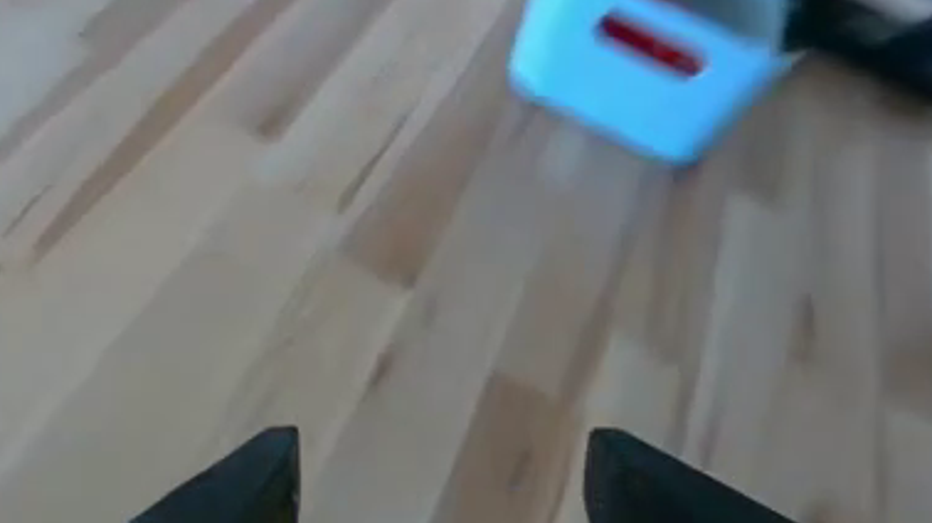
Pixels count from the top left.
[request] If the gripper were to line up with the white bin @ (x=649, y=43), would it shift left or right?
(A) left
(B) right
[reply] (B) right
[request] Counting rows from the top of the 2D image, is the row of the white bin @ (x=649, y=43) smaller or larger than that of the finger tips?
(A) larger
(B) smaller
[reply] (B) smaller
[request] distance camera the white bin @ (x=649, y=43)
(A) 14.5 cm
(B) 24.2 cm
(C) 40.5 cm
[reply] (C) 40.5 cm
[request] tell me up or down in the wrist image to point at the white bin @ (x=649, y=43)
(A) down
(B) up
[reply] (B) up
